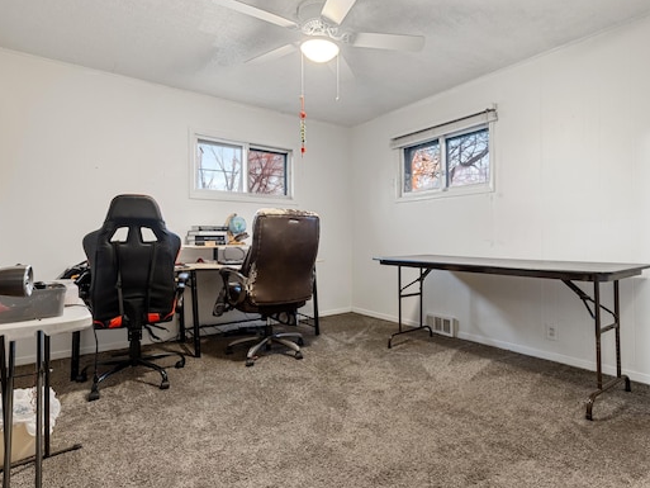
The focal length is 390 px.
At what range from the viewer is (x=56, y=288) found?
114 centimetres

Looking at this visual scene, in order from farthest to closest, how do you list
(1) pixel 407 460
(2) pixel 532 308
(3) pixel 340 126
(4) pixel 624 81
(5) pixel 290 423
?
(3) pixel 340 126 > (2) pixel 532 308 > (4) pixel 624 81 > (5) pixel 290 423 > (1) pixel 407 460

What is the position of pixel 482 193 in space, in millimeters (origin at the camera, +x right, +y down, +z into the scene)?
(1445, -466, 3495)

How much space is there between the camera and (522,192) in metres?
3.17

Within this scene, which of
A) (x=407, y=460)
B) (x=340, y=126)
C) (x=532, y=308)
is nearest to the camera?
(x=407, y=460)

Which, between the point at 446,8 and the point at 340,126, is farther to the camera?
the point at 340,126

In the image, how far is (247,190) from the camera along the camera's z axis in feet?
14.4

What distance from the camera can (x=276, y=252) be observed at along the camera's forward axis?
117 inches

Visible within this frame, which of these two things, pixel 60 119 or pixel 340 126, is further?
pixel 340 126

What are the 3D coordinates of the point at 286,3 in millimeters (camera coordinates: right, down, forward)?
(-232, -1495, 2412)

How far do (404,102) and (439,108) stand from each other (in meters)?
0.41

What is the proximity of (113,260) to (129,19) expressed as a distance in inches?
63.3

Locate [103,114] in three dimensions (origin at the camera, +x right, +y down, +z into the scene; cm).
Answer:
(-194, -114, 353)

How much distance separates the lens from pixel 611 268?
7.11ft

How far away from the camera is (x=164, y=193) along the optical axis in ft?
12.6

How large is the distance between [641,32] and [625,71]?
244 millimetres

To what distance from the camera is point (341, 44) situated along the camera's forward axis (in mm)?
2927

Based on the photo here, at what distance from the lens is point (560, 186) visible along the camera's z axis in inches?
115

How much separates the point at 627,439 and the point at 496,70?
2.88 m

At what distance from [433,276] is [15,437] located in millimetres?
3318

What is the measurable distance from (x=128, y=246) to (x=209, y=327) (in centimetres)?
174

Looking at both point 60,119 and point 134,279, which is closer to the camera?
point 134,279

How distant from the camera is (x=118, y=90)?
11.8 ft
